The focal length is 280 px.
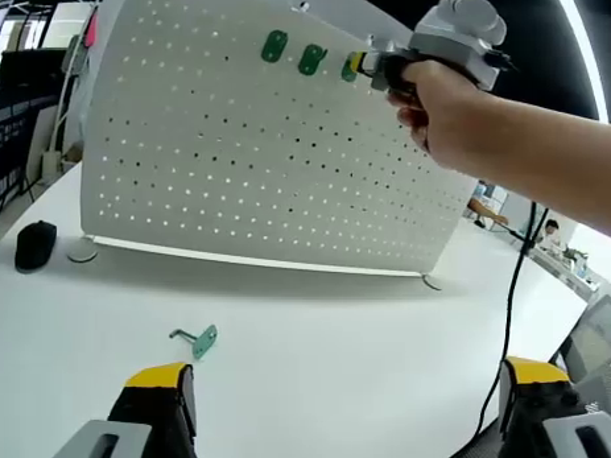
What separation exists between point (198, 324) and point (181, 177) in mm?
187

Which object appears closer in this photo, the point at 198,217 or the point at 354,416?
the point at 354,416

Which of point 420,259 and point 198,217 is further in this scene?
point 420,259

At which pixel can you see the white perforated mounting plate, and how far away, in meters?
(250, 160), 0.365 meters

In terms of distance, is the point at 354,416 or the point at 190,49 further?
the point at 190,49

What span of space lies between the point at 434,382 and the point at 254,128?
0.415m

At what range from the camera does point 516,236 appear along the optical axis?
5.514 feet

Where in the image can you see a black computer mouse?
(36, 244)

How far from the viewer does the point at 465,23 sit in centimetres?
15.2

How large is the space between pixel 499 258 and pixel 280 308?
3.976 ft

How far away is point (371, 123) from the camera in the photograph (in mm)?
394

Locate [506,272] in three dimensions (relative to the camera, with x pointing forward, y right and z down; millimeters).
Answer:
(924, 817, 180)

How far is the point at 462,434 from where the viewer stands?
0.732 feet

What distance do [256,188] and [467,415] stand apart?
16.65 inches

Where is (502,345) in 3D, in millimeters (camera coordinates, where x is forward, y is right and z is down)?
(424, 387, 237)

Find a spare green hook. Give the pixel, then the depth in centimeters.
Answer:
(197, 342), 24.3 centimeters

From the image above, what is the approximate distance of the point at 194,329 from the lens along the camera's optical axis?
11.18 inches

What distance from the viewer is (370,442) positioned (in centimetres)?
20.8

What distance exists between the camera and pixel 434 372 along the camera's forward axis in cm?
32.3

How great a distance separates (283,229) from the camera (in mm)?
434

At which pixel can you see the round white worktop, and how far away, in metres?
[316,397], 0.250 metres
